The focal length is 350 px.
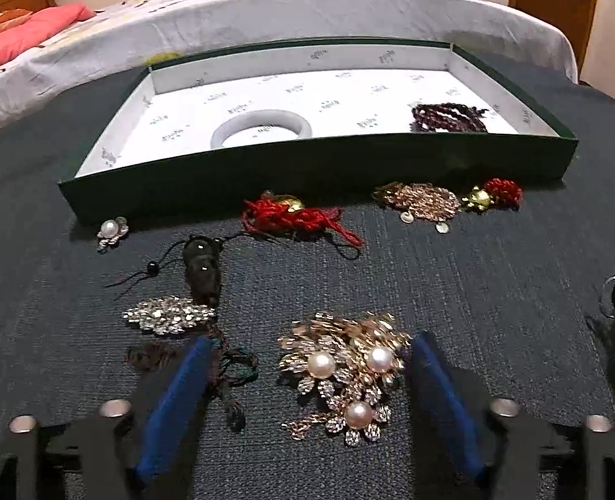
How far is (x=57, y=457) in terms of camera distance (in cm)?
5.0

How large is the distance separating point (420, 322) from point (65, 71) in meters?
0.76

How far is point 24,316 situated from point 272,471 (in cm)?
15.2

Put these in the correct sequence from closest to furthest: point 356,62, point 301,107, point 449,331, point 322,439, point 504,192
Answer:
point 322,439 < point 449,331 < point 504,192 < point 301,107 < point 356,62

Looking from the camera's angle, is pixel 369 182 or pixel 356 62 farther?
pixel 356 62

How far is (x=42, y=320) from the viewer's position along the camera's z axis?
0.14 m

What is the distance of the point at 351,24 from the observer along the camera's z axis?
0.50 m

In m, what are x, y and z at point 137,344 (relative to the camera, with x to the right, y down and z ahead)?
(-0.072, 0.040, 0.131)

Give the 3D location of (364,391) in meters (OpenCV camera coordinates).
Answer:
(0.019, 0.048, 0.111)

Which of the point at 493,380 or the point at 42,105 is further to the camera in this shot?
the point at 42,105

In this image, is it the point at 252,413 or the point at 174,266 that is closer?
the point at 252,413

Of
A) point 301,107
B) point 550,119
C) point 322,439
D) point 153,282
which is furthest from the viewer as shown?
point 301,107

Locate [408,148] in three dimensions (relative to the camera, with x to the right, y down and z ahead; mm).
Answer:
(53, -54, 171)

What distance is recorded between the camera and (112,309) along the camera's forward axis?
0.14 meters

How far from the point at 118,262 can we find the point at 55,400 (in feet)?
0.26

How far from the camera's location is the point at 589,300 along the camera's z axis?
132mm

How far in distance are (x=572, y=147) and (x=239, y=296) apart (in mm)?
233

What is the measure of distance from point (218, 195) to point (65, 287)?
0.10 meters

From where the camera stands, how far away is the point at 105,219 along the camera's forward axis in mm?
179

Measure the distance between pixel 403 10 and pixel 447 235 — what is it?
529mm

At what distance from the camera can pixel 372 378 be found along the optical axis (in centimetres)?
11.1

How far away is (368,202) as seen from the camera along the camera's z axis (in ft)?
0.61

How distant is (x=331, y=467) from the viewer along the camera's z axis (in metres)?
0.10
